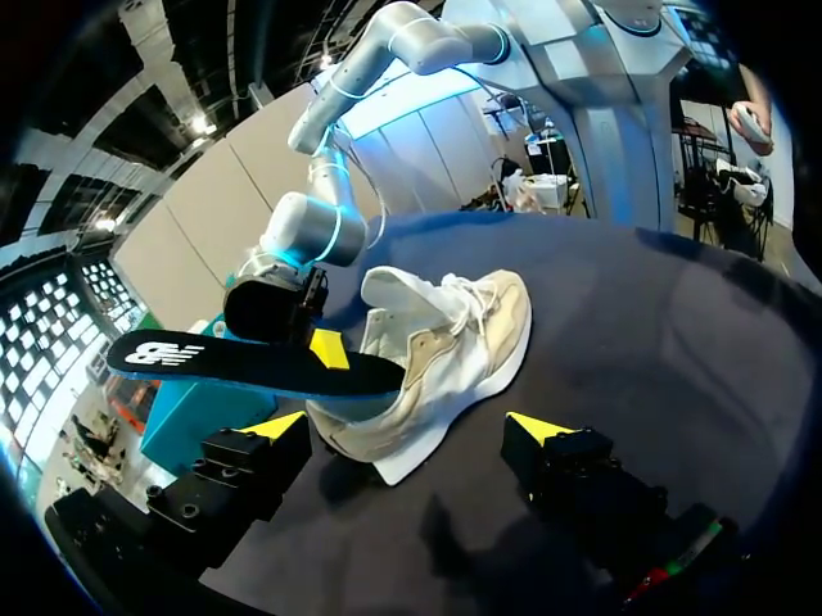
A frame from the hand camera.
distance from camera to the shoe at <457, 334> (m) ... 0.237
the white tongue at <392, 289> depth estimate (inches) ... 9.4
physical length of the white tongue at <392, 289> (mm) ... 88
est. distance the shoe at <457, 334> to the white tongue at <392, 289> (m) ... 0.070
